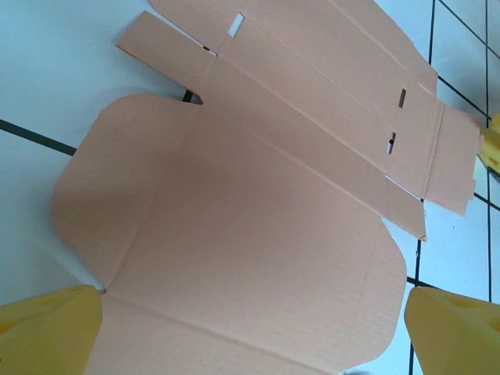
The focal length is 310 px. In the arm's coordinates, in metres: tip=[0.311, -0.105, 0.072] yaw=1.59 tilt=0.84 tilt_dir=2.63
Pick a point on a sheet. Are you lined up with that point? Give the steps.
Sheet: at (250, 234)
Spot straight below the gripper: (186, 288)
Error right in the picture ≈ 0.035 m
Error up in the picture ≈ 0.027 m
Picture right, in the arm's axes = (cos(yaw), sin(yaw)) = (cos(1.59), sin(1.59)) = (-0.019, 1.000)
Picture up, in the arm's axes = (-sin(yaw), cos(yaw)) = (-1.000, -0.019)
Move = error right · picture right + error up · picture up = 0.035 · (-0.019, 1.000) + 0.027 · (-1.000, -0.019) = (-0.028, 0.034) m
Target = tip + move = (0.311, -0.105) + (-0.028, 0.034) = (0.283, -0.071) m
Distance to move = √((-0.028)² + 0.034²) = 0.044 m
Lined up (within 0.02 m)? 0.044 ≥ 0.02, so no
